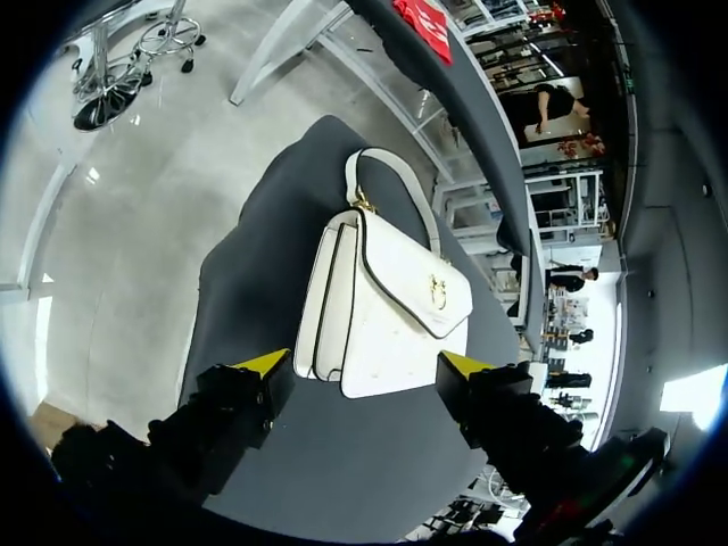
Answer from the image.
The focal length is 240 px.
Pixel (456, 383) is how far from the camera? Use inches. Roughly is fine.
~3 in
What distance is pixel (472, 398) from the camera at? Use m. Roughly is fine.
~0.07 m
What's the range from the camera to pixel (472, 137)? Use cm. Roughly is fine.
~65 cm
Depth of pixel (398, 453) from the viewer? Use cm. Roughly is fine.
~28 cm
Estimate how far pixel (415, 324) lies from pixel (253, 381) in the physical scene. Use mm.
~149 mm
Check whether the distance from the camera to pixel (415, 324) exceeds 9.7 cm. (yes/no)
yes
